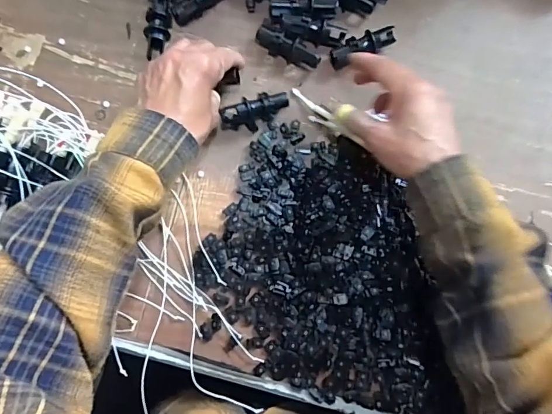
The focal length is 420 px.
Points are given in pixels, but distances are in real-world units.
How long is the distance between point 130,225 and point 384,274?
0.736 ft

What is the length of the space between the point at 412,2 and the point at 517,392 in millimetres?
373

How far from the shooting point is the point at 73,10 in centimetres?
40.9

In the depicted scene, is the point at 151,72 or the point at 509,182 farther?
the point at 509,182

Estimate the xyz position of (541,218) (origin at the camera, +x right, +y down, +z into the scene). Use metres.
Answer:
(0.261, 0.012, 0.409)

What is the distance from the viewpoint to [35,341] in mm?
237

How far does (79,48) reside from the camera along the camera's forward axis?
405mm

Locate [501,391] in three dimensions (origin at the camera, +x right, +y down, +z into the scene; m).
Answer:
(0.142, 0.117, 0.263)

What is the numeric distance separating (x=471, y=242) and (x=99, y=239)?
9.62 inches

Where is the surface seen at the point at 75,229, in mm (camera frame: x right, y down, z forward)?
(-125, 14, 258)

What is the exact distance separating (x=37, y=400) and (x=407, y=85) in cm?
30.7

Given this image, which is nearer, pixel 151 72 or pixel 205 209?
pixel 151 72

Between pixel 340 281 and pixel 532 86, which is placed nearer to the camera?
pixel 340 281

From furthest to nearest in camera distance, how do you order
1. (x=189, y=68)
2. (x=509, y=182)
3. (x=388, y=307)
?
1. (x=509, y=182)
2. (x=388, y=307)
3. (x=189, y=68)

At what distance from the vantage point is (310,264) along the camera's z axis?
0.38 m

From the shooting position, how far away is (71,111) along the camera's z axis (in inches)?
15.20

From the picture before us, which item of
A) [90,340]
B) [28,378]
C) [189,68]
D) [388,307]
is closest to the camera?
[28,378]

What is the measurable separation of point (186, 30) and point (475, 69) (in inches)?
11.79

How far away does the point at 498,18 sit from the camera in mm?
443

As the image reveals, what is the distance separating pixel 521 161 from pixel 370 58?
0.20 metres

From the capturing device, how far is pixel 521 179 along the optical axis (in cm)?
40.9

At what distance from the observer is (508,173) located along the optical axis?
1.340 ft

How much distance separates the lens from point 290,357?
1.205 ft
